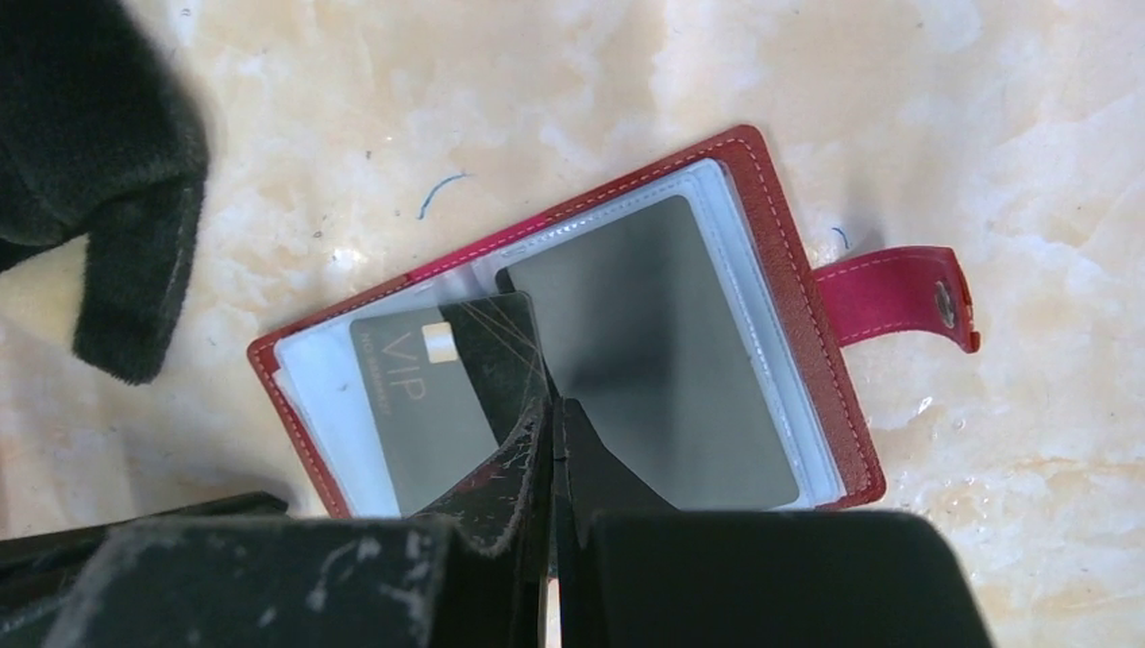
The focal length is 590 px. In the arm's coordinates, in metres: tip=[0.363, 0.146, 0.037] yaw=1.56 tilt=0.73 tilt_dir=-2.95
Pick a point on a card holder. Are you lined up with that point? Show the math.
Card holder: pixel (801, 311)
Where the gripper would land, going straight down: (571, 387)
Gap right in the image: about 0.060 m
Gap up in the image: about 0.026 m
Image right, in the arm's axes = (cos(yaw), sin(yaw)) = (cos(1.56), sin(1.56)) = (0.011, 1.000)
Image up, in the arm's axes = (-sin(yaw), cos(yaw)) = (-1.000, 0.011)
Move = gap right * image right + gap up * image up = 0.060 * (0.011, 1.000) + 0.026 * (-1.000, 0.011) = (-0.025, 0.060) m
Target = tip + move = (0.363, 0.146) + (-0.025, 0.060) = (0.338, 0.206) m
Distance to move = sqrt((-0.025)^2 + 0.060^2) = 0.065 m
Lined up (within 0.02 m)? 0.065 >= 0.02, so no
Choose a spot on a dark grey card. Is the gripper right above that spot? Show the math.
Dark grey card: pixel (646, 354)
Where the gripper would land, going straight down: (571, 387)
Gap right in the image: about 0.021 m
Gap up in the image: about 0.013 m
Image right, in the arm's axes = (cos(yaw), sin(yaw)) = (cos(1.56), sin(1.56)) = (0.011, 1.000)
Image up, in the arm's axes = (-sin(yaw), cos(yaw)) = (-1.000, 0.011)
Move = gap right * image right + gap up * image up = 0.021 * (0.011, 1.000) + 0.013 * (-1.000, 0.011) = (-0.013, 0.021) m
Target = tip + move = (0.363, 0.146) + (-0.013, 0.021) = (0.350, 0.167) m
Distance to move = sqrt((-0.013)^2 + 0.021^2) = 0.025 m
Lined up (within 0.02 m)? 0.025 >= 0.02, so no
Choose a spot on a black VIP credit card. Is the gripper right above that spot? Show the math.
Black VIP credit card: pixel (451, 365)
Where the gripper would land, going straight down: (571, 387)
Gap right in the image: about -0.032 m
Gap up in the image: about 0.009 m
Image right, in the arm's axes = (cos(yaw), sin(yaw)) = (cos(1.56), sin(1.56)) = (0.011, 1.000)
Image up, in the arm's axes = (-sin(yaw), cos(yaw)) = (-1.000, 0.011)
Move = gap right * image right + gap up * image up = -0.032 * (0.011, 1.000) + 0.009 * (-1.000, 0.011) = (-0.009, -0.032) m
Target = tip + move = (0.363, 0.146) + (-0.009, -0.032) = (0.354, 0.114) m
Distance to move = sqrt((-0.009)^2 + (-0.032)^2) = 0.033 m
Lined up (within 0.02 m)? 0.033 >= 0.02, so no
